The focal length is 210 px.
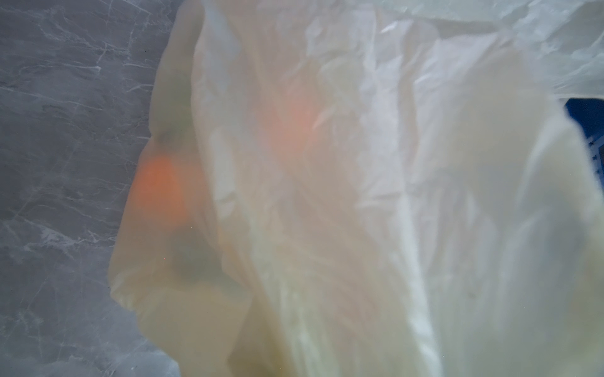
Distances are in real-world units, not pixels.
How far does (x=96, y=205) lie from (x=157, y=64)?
142 millimetres

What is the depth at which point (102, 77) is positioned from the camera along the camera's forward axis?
0.20 m

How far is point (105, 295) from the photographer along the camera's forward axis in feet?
0.68

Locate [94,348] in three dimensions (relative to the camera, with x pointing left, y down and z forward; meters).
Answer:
(0.194, 0.150, 0.205)

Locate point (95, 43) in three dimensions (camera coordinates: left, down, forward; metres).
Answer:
(0.188, -0.124, 0.199)

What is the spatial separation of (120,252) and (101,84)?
0.15 m

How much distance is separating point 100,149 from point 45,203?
0.06 metres

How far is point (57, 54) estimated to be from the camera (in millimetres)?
191

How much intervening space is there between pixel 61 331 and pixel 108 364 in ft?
0.17

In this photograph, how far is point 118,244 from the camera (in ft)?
0.67

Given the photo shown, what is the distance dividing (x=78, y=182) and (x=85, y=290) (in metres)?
0.10

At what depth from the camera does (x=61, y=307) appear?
0.647 feet

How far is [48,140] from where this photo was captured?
0.19 m

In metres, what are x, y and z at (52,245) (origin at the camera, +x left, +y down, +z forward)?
(0.222, 0.053, 0.194)

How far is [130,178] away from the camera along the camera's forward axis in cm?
21.0

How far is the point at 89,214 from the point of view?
20.1cm

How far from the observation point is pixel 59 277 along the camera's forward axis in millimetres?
196

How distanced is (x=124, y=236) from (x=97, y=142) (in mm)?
88
